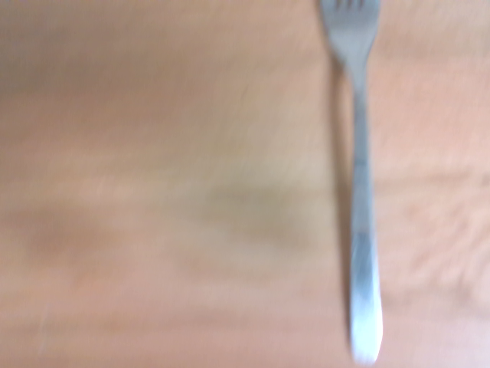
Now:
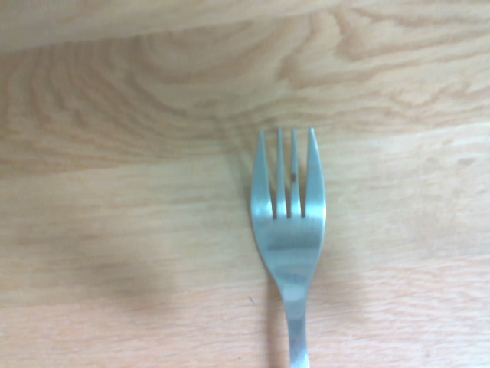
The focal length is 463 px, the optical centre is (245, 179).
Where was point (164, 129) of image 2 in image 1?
out of view
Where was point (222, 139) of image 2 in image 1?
out of view
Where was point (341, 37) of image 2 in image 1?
out of view
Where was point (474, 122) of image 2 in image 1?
out of view
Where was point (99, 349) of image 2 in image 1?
[114, 133]
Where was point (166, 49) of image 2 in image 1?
out of view
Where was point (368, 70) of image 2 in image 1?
out of view
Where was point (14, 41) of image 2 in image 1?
out of view
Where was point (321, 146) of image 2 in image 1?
out of view
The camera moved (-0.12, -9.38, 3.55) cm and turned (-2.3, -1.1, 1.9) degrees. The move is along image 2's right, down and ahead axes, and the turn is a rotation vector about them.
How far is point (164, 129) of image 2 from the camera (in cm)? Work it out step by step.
Same point in image 1: out of view, so can't triangulate
Depth by eye ≈ 18.0 cm
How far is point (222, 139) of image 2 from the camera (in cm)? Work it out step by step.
Same point in image 1: out of view, so can't triangulate
Depth by eye ≈ 18.0 cm
